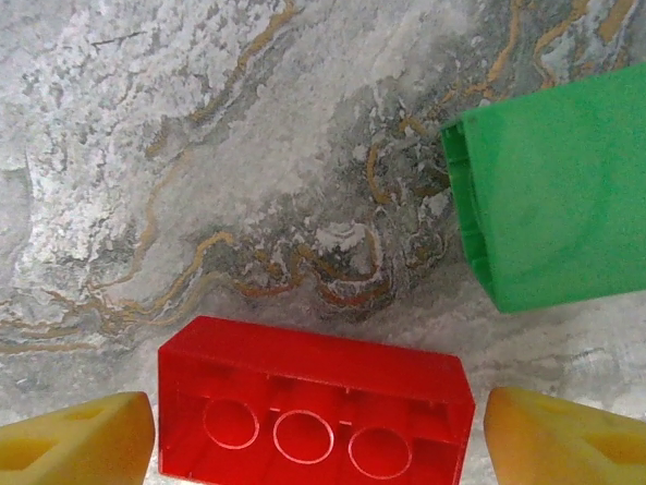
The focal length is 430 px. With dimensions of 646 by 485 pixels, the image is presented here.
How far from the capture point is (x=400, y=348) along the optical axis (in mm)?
102

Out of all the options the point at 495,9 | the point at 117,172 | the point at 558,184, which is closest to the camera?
the point at 558,184

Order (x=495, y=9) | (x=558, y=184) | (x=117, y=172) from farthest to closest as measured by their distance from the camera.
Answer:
(x=117, y=172) > (x=495, y=9) > (x=558, y=184)

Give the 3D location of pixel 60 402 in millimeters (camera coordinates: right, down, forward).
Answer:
(-79, 48, 124)

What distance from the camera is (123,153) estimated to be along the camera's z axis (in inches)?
4.12

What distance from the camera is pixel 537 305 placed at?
65mm

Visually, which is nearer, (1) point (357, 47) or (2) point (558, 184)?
(2) point (558, 184)

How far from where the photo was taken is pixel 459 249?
0.317ft

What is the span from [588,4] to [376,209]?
5.7cm

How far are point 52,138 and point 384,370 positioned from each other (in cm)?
9.9

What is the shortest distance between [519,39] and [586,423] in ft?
0.241

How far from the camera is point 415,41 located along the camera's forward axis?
0.089m

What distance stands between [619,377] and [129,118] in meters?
0.130

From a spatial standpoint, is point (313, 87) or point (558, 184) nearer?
point (558, 184)

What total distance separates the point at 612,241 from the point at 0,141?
0.138m

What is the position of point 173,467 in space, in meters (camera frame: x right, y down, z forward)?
(-0.034, 0.051, 0.093)

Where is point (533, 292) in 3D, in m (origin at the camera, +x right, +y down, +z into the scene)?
(0.032, 0.008, 0.064)

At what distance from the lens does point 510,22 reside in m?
0.086

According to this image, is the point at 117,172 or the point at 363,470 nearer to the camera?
the point at 363,470

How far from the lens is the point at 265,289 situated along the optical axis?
10.6cm

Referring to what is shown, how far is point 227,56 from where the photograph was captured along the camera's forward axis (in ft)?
0.315

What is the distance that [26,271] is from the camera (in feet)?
0.382

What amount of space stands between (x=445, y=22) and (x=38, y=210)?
11.0 cm
